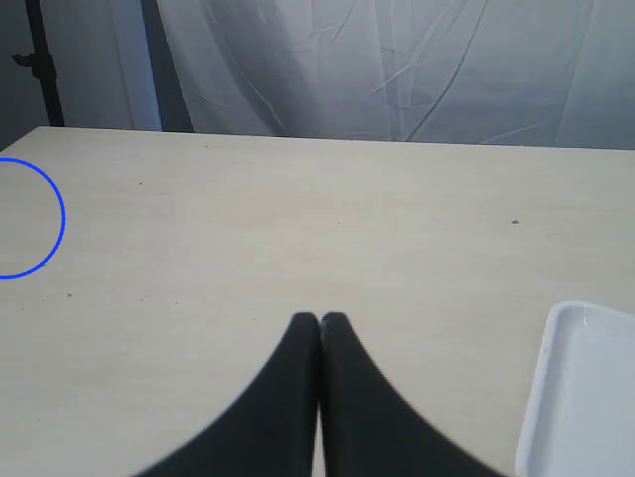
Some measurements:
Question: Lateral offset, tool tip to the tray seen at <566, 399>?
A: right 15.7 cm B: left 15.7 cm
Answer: A

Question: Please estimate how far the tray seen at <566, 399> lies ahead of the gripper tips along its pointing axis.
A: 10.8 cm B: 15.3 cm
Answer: B

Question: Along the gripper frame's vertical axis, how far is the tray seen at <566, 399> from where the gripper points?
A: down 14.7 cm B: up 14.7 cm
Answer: A

